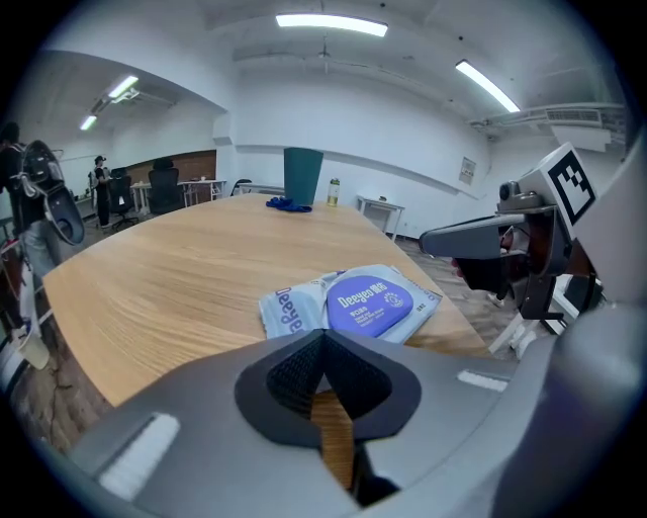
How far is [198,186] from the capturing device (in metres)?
2.616

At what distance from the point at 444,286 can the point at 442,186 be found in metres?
2.406

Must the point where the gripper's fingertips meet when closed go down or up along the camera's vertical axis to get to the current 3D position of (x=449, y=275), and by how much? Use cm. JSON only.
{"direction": "down", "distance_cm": 28.8}

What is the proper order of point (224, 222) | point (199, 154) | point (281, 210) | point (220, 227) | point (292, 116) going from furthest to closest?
1. point (199, 154)
2. point (292, 116)
3. point (281, 210)
4. point (224, 222)
5. point (220, 227)

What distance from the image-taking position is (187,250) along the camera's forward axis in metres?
0.226

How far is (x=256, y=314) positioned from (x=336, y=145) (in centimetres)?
308.6

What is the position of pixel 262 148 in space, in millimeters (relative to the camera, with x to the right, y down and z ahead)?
(-1161, -2064, 2509)

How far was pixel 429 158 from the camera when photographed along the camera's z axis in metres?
2.415

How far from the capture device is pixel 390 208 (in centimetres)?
276.6

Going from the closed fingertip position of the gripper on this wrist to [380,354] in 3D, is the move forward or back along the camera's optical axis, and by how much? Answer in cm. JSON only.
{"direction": "back", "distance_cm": 4.5}

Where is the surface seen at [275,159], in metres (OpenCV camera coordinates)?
(-0.901, -1.838, 2.613)

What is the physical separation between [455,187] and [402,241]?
180.3cm

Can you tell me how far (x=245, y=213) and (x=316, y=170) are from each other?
459mm

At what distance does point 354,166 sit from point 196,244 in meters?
3.032

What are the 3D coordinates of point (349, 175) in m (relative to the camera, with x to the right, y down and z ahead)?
(0.526, -1.514, 2.722)

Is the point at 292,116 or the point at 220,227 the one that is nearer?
the point at 220,227

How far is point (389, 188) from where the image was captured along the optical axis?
279.0 centimetres

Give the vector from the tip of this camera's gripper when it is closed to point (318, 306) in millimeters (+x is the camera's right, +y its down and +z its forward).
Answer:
(-11, -5, 26)

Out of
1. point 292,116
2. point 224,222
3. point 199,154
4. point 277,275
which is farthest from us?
point 199,154

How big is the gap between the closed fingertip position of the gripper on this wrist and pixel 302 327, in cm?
2.9

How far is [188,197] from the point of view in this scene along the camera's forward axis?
106.58 inches

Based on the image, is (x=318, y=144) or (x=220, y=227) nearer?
(x=220, y=227)

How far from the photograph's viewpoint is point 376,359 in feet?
0.199

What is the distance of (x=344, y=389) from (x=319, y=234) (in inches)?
14.11

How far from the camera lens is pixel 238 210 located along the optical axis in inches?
20.25

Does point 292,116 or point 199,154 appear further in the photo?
point 199,154

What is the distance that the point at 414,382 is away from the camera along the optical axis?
0.137 ft
